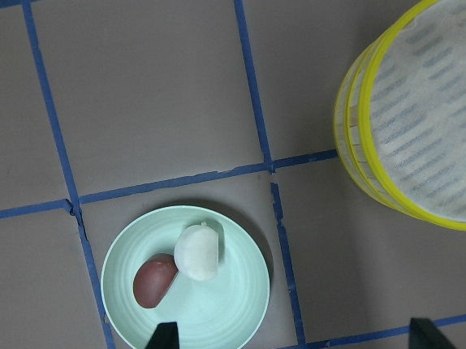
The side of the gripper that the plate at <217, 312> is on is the left.
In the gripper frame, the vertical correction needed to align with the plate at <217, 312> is 12.6cm down.
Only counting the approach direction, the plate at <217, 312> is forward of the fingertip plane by 30.4cm.
